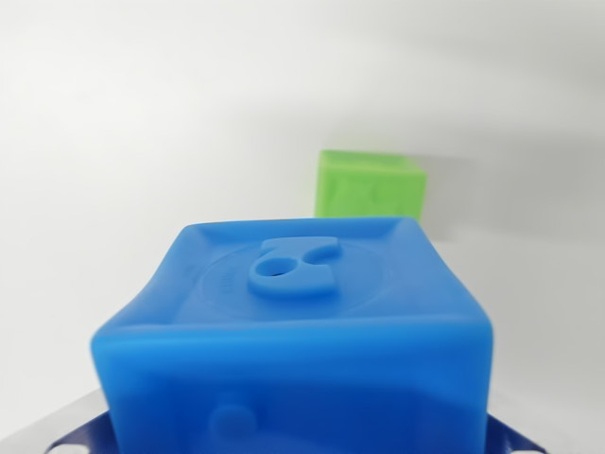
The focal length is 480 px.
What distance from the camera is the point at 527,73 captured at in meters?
0.282

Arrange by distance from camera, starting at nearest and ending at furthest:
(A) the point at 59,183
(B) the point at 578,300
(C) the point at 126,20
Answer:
(C) the point at 126,20
(A) the point at 59,183
(B) the point at 578,300

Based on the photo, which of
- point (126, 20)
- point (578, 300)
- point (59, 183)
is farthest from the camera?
point (578, 300)

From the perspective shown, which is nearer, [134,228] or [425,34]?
[425,34]

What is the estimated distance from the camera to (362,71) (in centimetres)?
28.2

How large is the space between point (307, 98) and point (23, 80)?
6.58 inches

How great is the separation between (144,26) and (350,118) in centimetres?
12.9

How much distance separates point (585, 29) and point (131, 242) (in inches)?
11.87

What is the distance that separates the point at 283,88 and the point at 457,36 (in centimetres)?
10.4

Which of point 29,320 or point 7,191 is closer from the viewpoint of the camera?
point 7,191

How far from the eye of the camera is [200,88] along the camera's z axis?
284mm

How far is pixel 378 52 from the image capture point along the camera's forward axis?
10.98 inches

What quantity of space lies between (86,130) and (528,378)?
0.336m

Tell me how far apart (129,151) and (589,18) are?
0.280 m

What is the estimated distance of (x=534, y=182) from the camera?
300 millimetres

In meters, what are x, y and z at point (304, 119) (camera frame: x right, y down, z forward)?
(-0.003, -0.066, 0.289)

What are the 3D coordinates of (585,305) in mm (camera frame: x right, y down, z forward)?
(185, 52, 323)

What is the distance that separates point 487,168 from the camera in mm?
298

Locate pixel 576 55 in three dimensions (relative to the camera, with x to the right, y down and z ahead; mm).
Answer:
(154, -101, 280)

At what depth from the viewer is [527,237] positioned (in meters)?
0.310

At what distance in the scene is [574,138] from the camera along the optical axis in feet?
0.960

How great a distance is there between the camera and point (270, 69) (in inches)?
11.08

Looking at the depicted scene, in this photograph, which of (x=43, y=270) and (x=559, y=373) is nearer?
(x=43, y=270)
